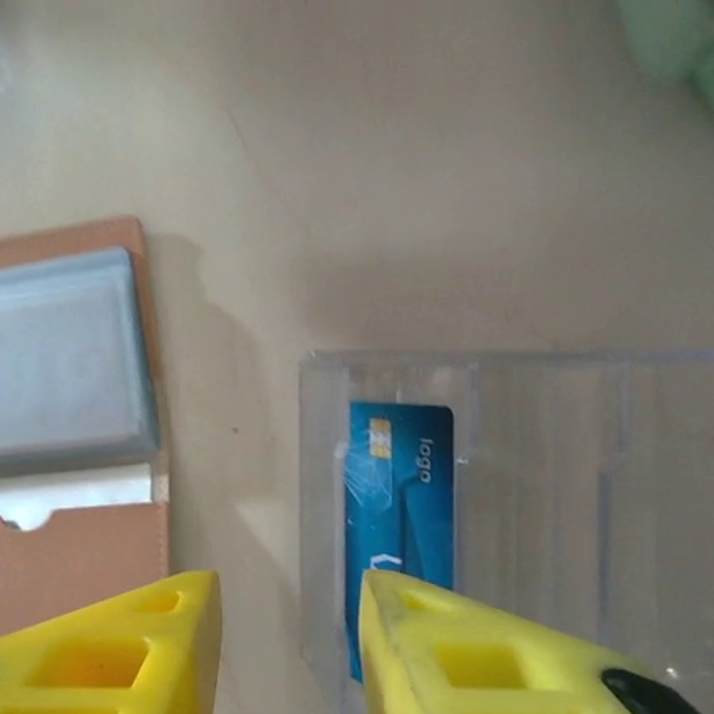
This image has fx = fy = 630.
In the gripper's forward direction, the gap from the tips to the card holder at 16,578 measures 9.0 centimeters.
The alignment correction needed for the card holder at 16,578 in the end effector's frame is 9.4 centimeters to the left and 8.5 centimeters down.
